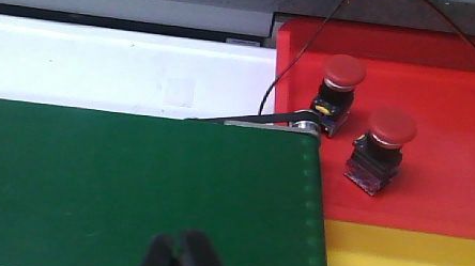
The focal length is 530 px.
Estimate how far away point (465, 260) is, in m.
0.423
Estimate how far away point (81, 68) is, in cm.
56.8
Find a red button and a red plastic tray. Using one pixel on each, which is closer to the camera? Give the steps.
Red button: at (395, 127), depth ≈ 42.3 cm
Red plastic tray: at (456, 186), depth ≈ 48.1 cm
Compare the depths: 42.3 < 48.1
Closer: red button
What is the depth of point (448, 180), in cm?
48.6
